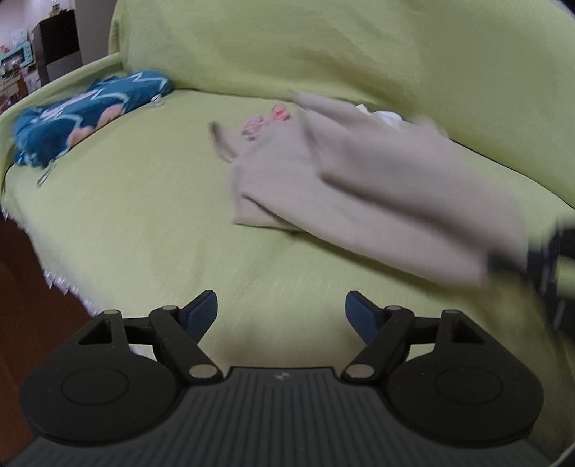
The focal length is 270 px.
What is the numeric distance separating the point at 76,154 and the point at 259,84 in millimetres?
402

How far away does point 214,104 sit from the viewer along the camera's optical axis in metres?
0.497

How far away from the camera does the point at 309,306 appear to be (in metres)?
0.208

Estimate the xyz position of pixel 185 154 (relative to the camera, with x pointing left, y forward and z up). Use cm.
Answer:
(14.2, 35.6, 11.0)

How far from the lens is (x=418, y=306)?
0.681 ft

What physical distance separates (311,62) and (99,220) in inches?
18.12

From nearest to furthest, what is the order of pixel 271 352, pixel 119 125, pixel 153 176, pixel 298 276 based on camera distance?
pixel 271 352 < pixel 298 276 < pixel 153 176 < pixel 119 125

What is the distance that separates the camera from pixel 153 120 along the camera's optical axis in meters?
0.450

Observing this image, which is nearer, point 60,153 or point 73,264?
point 73,264

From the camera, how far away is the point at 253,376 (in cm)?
5.8

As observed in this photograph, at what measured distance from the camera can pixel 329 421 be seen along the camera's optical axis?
4.3 cm

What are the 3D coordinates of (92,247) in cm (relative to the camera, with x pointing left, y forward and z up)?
(21.5, 24.2, -2.0)

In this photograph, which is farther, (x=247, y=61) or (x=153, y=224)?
(x=247, y=61)

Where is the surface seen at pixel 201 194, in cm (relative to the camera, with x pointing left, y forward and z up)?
(9.5, 29.5, 4.1)

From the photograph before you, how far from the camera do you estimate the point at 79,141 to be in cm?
42.1

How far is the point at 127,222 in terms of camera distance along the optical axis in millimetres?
265

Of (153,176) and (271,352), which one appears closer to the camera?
(271,352)

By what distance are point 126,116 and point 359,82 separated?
0.501 metres

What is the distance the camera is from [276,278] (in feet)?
0.737

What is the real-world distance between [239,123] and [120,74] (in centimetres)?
56.9

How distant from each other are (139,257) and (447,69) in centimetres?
55.4

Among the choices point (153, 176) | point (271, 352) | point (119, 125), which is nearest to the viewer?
point (271, 352)

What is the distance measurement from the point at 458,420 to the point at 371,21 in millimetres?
540
